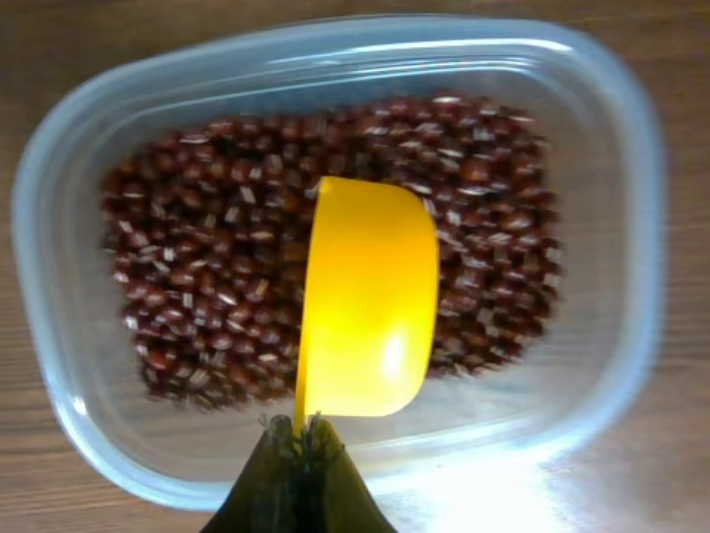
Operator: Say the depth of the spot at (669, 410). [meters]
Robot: I'd estimate 0.228 meters.
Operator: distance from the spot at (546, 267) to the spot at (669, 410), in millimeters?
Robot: Best guess: 125 millimeters.
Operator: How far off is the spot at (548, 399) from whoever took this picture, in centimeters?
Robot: It's 21.8 centimeters away.
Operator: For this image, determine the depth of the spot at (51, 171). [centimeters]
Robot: Maybe 16.8 centimeters.
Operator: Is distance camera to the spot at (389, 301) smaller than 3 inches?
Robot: no
